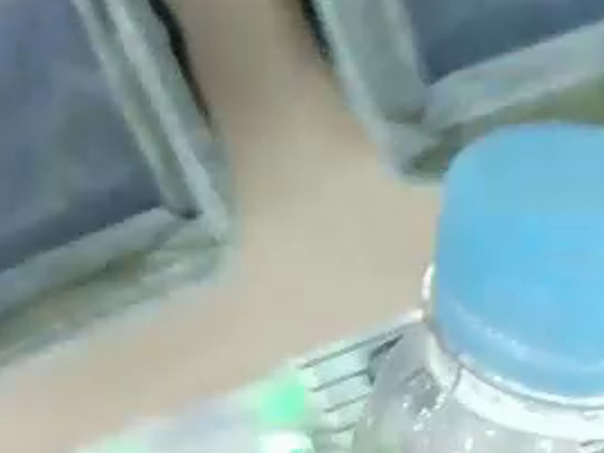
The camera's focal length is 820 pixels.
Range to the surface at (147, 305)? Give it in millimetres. 452 millimetres
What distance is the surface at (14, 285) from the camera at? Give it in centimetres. 50.6 centimetres
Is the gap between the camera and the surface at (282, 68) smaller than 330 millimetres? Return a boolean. false
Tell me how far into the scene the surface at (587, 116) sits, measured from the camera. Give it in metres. 0.433 metres
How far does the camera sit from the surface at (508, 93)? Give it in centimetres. 46.7 centimetres
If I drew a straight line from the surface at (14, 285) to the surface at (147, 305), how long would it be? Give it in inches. 4.5 inches
